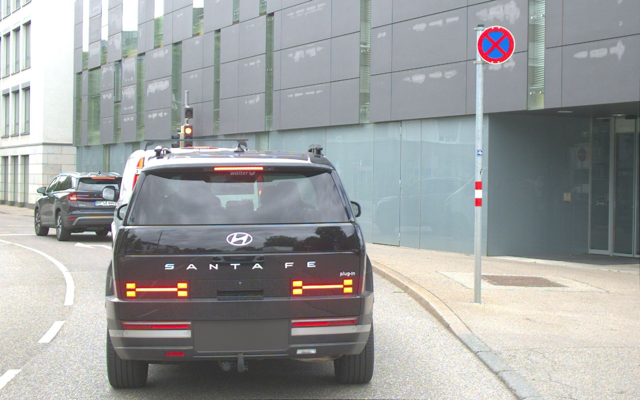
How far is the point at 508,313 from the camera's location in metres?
12.1

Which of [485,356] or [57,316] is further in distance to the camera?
[57,316]

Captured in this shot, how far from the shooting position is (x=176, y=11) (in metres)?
39.5

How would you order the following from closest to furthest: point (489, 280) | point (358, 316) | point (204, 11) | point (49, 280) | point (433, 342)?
point (358, 316), point (433, 342), point (489, 280), point (49, 280), point (204, 11)

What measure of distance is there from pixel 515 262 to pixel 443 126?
176 inches

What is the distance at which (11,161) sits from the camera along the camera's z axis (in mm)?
66040

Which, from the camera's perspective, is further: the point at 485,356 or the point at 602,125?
the point at 602,125

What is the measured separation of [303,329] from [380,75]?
19.6m

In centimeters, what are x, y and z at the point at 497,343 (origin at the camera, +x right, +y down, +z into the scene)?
(161, 131, 1023)

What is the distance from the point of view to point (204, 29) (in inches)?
1464

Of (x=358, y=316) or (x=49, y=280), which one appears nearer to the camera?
(x=358, y=316)

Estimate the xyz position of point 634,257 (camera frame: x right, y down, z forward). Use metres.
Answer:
(6.22, 1.20, 22.48)

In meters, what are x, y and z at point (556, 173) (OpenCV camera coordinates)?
(4.74, -0.44, 22.73)

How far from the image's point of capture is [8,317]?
41.4ft

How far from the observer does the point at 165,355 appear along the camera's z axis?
7296 millimetres

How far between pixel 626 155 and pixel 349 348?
16571mm

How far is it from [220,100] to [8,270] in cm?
1712

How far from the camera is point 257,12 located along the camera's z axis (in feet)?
108

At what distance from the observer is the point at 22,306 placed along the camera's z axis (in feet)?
44.8

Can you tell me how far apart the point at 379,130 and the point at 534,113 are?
5257mm

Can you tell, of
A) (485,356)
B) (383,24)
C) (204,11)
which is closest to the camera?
(485,356)

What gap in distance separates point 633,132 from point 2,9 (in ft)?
176

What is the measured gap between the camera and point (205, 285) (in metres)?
7.35
